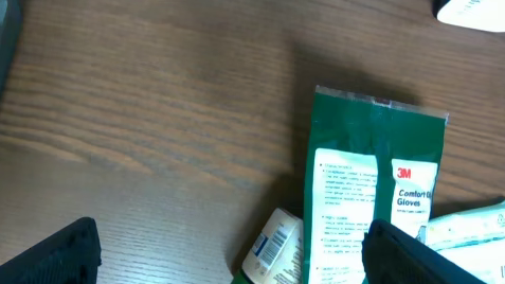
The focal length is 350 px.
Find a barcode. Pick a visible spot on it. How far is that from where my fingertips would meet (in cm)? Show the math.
Where the fingertips would meet: pixel (225, 238), depth ~ 9.5 cm
Barcode: pixel (274, 245), depth ~ 26.0 cm
Ahead = object depth - fingertip depth = 26.0 - 9.5 = 16.5 cm
Right of the fingertips ~ 3.6 cm
Down from the fingertips ~ 6.4 cm
Straight-line distance = sqrt(ahead**2 + right**2 + down**2) = sqrt(16.5**2 + 3.6**2 + 6.4**2) = 18.1 cm
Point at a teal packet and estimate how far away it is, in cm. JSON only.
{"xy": [376, 137], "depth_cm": 26.2}
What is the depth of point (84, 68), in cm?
32.2
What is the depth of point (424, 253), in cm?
7.2
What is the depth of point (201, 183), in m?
0.317
